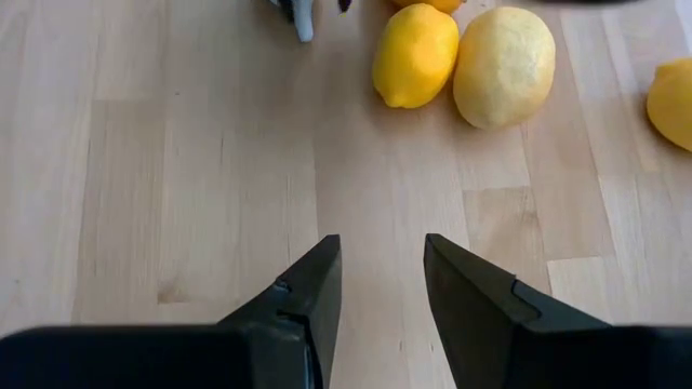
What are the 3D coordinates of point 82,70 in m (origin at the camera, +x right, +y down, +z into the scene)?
(-0.172, -0.081, 0.228)

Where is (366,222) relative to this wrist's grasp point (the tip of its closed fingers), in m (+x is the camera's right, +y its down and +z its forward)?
(0.002, -0.001, 0.106)

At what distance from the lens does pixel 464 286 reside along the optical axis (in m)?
0.075

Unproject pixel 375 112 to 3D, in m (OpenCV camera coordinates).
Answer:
(0.020, -0.053, 0.233)

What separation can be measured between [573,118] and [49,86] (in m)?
0.350

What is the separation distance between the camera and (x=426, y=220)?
218 millimetres

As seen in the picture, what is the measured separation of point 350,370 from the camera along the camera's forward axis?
0.638 ft

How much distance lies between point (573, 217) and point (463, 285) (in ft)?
0.628

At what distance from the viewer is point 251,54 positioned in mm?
238

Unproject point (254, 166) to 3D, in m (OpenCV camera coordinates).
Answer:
(-0.057, -0.017, 0.219)

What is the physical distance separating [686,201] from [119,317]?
1.182 feet

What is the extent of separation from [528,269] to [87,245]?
263mm

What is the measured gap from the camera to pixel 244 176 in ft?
0.713

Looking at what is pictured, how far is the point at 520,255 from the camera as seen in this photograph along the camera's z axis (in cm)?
21.6

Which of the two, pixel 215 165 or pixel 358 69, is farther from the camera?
pixel 358 69

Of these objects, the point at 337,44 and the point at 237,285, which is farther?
the point at 337,44

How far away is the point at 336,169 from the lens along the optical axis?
0.222 meters

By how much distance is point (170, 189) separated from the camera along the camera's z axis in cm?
21.3

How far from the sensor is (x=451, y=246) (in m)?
0.092

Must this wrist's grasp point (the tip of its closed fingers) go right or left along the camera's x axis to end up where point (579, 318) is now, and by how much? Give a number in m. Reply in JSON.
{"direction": "right", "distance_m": 0.029}

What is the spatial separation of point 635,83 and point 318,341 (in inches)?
11.84

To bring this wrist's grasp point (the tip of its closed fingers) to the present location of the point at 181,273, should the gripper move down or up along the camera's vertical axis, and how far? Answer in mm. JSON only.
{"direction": "down", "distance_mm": 28}

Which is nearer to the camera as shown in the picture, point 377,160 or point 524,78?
point 524,78

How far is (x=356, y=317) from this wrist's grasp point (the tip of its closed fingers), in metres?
0.106

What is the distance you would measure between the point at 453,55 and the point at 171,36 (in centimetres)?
18.8
